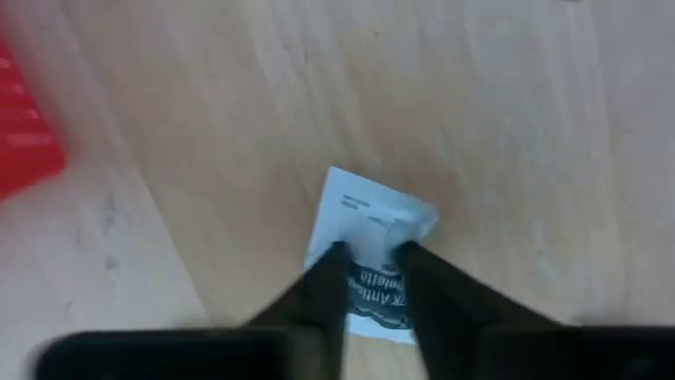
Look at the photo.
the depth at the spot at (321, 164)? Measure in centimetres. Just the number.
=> 9.9
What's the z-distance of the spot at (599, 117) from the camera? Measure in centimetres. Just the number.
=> 9.7
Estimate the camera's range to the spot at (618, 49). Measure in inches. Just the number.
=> 3.6
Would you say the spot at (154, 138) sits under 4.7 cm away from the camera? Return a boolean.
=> false
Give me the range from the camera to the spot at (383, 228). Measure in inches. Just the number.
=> 3.8
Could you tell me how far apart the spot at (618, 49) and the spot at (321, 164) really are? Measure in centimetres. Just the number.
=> 8.8
